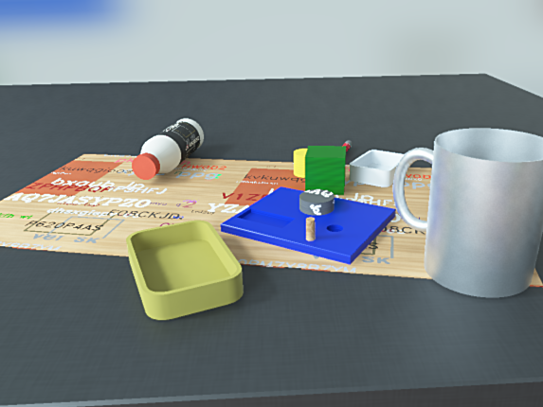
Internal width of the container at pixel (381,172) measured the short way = 5cm
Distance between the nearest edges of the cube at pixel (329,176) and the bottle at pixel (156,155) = 17cm
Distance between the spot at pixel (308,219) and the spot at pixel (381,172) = 17cm
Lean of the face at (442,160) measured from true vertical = 0°
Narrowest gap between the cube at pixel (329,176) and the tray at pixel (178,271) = 15cm
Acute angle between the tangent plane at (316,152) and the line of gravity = 89°
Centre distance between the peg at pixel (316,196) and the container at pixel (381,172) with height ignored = 14cm
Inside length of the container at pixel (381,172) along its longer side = 6cm
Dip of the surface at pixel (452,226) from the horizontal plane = 89°
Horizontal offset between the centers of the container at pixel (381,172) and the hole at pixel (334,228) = 18cm
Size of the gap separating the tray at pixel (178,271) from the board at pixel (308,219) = 2cm
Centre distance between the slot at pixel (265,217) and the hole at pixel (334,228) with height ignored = 7cm
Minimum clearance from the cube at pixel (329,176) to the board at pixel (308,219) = 1cm
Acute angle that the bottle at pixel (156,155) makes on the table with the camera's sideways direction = 78°
